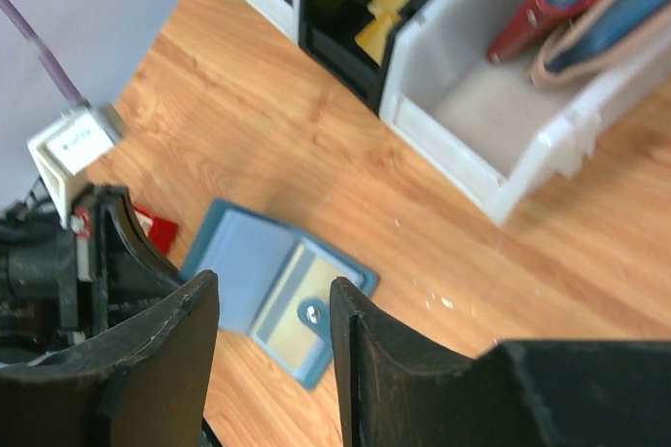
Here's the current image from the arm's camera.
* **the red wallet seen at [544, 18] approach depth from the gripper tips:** 14.5 cm.
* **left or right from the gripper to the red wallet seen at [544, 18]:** Right.
